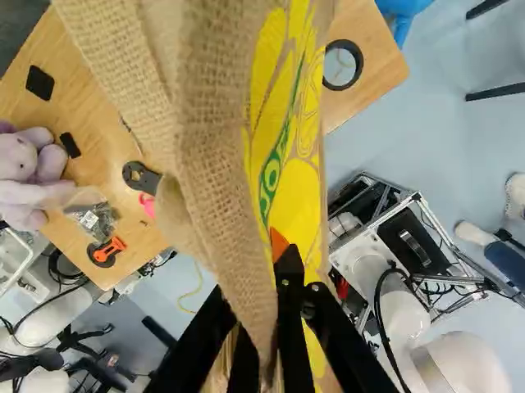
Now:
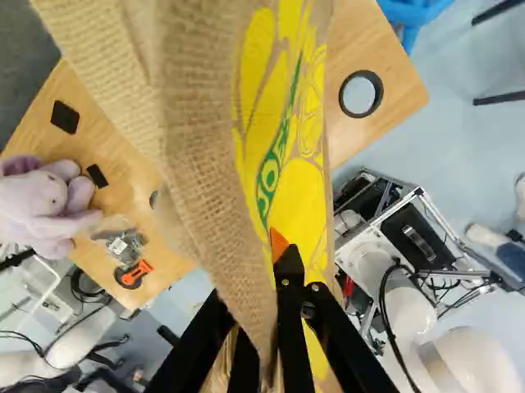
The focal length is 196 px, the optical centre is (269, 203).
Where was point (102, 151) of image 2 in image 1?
[75, 119]
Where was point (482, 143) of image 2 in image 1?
[473, 139]
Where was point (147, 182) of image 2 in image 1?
[120, 155]
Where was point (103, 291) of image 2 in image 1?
[80, 272]
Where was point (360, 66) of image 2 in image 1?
[339, 35]
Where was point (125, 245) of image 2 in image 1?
[97, 218]
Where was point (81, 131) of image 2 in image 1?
[56, 97]
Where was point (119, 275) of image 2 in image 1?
[92, 252]
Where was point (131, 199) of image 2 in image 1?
[105, 171]
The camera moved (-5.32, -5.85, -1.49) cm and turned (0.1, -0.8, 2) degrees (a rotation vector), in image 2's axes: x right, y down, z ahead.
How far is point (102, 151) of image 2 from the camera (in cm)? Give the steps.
Same point in image 1: (75, 119)
Lens distortion: too large to triangulate
Depth ≈ 49.3 cm
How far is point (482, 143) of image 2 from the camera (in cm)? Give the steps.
Same point in image 1: (473, 139)
Lens distortion: too large to triangulate
Depth ≈ 104.2 cm
